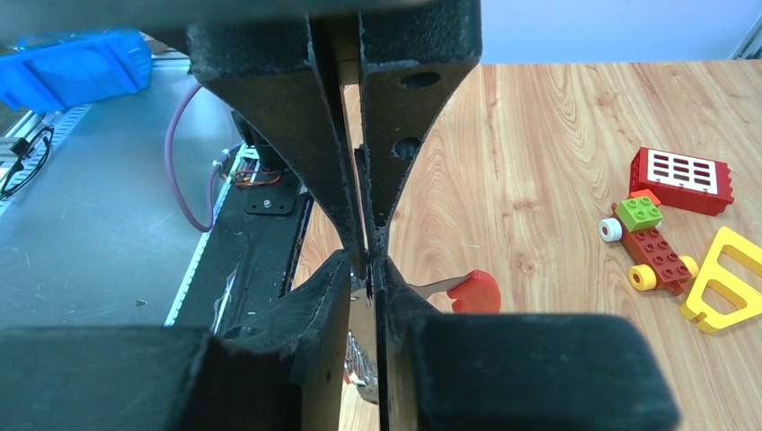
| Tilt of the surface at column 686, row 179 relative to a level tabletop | 2° |
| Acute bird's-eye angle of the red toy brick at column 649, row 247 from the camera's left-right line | 78° |
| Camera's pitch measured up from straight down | 36° |
